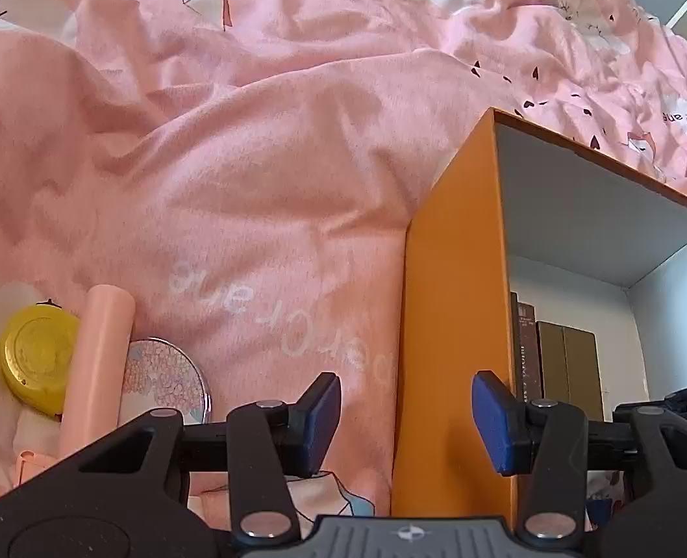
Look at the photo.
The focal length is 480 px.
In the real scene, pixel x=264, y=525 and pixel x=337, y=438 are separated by 18.0 centimetres, point to point.
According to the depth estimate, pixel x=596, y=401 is 24.3 centimetres from the camera.
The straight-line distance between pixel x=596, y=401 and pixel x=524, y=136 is 15.9 centimetres.
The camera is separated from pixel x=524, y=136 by 25.4 centimetres.
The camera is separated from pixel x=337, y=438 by 23.8 centimetres.
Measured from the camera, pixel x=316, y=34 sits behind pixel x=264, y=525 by 30.8 centimetres.
